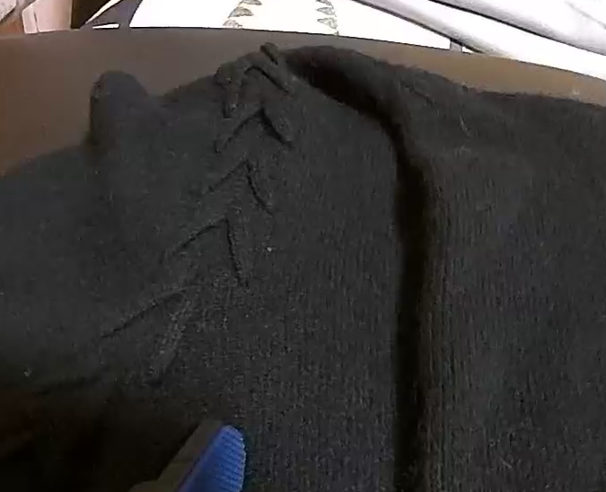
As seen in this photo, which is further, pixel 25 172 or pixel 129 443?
pixel 25 172

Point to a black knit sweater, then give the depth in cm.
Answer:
(452, 290), 12.9 cm

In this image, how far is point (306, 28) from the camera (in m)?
0.479

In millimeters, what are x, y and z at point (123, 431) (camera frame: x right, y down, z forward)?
(-44, 41, 119)

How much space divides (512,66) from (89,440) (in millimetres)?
251

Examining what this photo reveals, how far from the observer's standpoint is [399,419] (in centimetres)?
11.6

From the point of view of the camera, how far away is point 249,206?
161mm

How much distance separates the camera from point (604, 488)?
0.095 meters

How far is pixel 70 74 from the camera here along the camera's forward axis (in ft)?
0.815

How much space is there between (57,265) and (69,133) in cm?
8.3

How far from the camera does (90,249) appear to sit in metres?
0.154

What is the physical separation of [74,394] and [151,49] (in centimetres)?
19.2

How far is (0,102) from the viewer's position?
0.235 m

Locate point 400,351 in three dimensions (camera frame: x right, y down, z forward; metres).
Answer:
(0.023, 0.025, 0.127)

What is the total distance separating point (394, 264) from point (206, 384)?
5.8 cm

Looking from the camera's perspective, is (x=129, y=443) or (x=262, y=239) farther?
(x=262, y=239)

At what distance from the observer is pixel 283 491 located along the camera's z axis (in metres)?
0.108

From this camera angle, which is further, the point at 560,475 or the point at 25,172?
the point at 25,172
